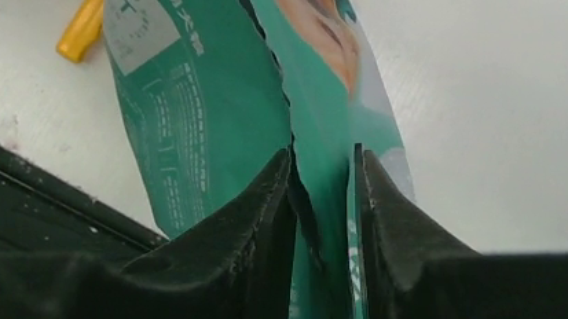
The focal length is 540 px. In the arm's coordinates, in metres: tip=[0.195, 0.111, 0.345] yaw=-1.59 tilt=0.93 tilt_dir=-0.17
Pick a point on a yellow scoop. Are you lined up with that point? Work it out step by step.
Yellow scoop: at (84, 30)
Spot straight below the gripper: (327, 159)
Gap right in the image ≈ -0.149 m
Gap up in the image ≈ 0.080 m
Image right, in the arm's axes = (cos(yaw), sin(yaw)) = (cos(-1.59), sin(-1.59)) = (-0.019, -1.000)
Image up, in the arm's axes = (-sin(yaw), cos(yaw)) = (1.000, -0.019)
Move = gap right * image right + gap up * image up = -0.149 * (-0.019, -1.000) + 0.080 * (1.000, -0.019) = (0.083, 0.147) m
New position = tip + move = (0.195, 0.111) + (0.083, 0.147) = (0.278, 0.258) m
Distance to move = sqrt(0.083^2 + 0.147^2) = 0.169 m
Lined up (within 0.02 m)? 0.169 >= 0.02, so no
